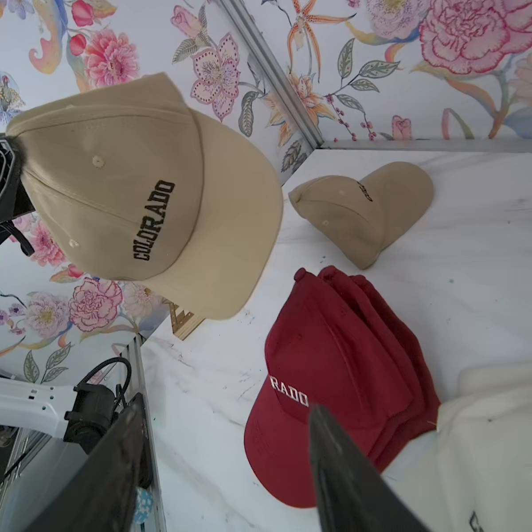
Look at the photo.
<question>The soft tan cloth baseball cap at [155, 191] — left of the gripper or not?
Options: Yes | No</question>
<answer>Yes</answer>
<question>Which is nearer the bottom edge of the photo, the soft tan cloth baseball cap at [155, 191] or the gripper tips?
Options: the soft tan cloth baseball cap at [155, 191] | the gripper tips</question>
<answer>the gripper tips</answer>
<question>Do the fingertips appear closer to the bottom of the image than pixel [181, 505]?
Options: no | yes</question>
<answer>no</answer>
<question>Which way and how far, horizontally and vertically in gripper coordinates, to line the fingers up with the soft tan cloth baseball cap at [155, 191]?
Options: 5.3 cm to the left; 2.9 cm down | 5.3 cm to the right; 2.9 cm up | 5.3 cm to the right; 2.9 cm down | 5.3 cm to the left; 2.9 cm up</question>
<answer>5.3 cm to the left; 2.9 cm up</answer>
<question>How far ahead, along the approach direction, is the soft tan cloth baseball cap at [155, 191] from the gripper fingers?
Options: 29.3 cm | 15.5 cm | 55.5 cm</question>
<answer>15.5 cm</answer>
